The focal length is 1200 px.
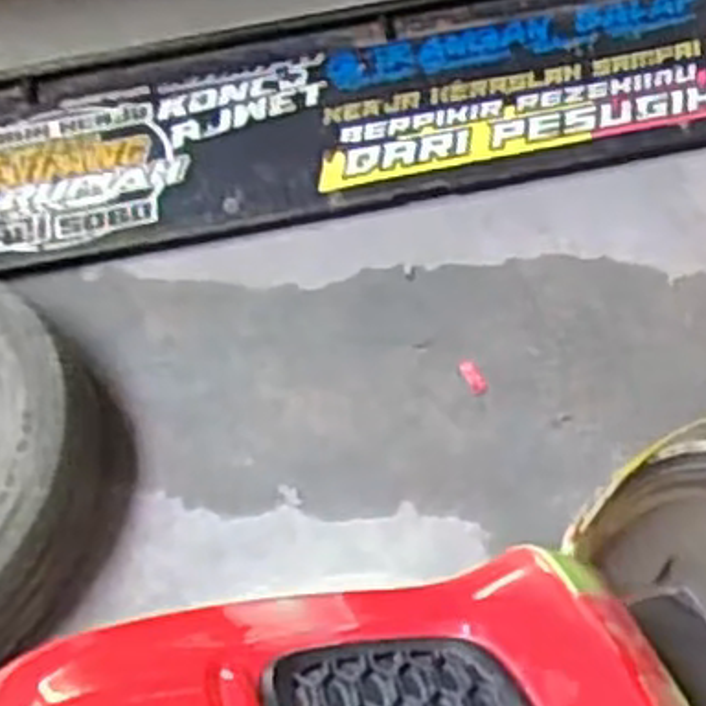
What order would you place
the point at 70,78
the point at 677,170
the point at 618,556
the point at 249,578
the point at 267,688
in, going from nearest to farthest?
the point at 267,688, the point at 618,556, the point at 249,578, the point at 677,170, the point at 70,78

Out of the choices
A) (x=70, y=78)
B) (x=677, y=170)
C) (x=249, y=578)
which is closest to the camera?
(x=249, y=578)

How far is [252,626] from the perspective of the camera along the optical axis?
2.653ft

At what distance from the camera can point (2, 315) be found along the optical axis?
148.6 cm

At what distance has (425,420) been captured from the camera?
4.986ft

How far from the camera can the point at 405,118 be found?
1705 mm

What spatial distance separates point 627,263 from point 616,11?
412 mm

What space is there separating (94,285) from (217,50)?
419mm

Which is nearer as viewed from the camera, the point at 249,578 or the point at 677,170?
the point at 249,578

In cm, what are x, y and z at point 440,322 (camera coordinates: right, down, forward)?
(11.5, -4.0, 158.4)

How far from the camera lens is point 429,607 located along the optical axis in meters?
0.831

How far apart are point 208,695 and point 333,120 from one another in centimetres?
109.2

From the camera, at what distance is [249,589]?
144.8cm

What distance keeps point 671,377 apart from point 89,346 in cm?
74.5

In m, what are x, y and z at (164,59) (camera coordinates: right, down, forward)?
(-0.281, -0.440, 1.817)

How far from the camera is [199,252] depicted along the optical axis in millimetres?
1657

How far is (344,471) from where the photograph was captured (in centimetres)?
150.3

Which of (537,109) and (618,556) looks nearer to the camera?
(618,556)

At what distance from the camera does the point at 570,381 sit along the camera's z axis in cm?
151.6

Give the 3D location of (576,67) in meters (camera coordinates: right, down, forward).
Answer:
(0.323, -0.416, 1.703)

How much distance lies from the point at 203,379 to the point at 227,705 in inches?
33.64

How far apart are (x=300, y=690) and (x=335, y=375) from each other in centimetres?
86.0
